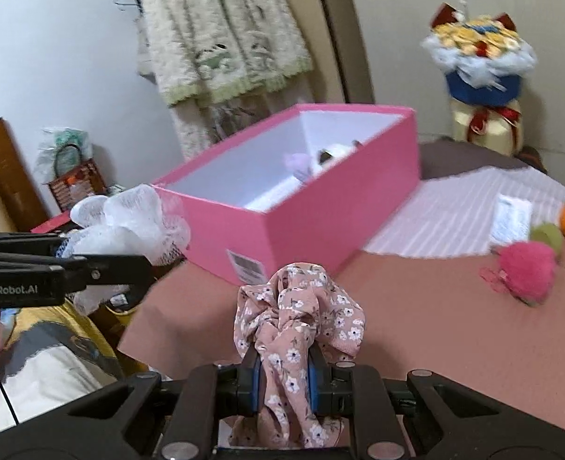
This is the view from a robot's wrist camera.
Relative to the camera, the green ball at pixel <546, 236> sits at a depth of 270 mm.
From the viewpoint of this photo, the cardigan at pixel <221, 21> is 988 mm away.
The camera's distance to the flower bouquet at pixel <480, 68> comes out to 601 mm.
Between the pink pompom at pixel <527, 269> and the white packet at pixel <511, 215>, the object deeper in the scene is the white packet.
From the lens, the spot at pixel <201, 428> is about 60 mm away.
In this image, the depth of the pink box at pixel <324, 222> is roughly 319 mm.
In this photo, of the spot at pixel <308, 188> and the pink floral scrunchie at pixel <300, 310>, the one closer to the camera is the pink floral scrunchie at pixel <300, 310>.
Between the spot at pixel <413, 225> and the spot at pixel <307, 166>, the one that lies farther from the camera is the spot at pixel <307, 166>.
